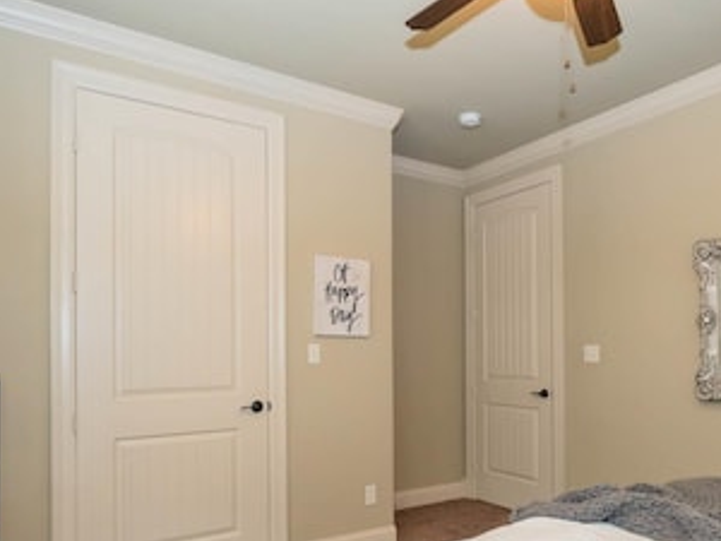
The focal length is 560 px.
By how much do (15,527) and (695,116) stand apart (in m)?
3.80

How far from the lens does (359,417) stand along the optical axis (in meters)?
3.20

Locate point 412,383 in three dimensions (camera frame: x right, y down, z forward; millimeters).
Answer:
(413, 878, 4154)

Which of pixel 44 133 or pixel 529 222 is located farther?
pixel 529 222

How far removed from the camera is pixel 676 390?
9.52 feet

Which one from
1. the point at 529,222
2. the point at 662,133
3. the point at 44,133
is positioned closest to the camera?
the point at 44,133

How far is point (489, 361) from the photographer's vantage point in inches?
164

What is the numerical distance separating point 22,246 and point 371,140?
73.6 inches

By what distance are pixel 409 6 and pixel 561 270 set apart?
1.97 meters

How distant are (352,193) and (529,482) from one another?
2.28 m

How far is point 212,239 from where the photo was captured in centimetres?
292

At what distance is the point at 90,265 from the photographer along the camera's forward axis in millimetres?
2623

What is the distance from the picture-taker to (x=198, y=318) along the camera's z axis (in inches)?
111

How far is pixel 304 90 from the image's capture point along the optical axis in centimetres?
321

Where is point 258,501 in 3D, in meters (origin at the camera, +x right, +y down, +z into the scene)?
(-0.51, 1.21, 2.83)

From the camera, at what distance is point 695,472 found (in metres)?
2.74

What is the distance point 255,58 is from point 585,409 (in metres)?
2.74

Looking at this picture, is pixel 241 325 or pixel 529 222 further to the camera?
pixel 529 222

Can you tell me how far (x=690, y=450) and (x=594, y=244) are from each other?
136 centimetres

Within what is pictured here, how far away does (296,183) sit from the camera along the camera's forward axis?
3.18m

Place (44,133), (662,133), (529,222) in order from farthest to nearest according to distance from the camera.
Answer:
1. (529,222)
2. (662,133)
3. (44,133)

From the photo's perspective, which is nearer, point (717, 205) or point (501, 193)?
point (717, 205)

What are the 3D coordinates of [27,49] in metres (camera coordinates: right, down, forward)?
(-1.38, -0.90, 2.66)
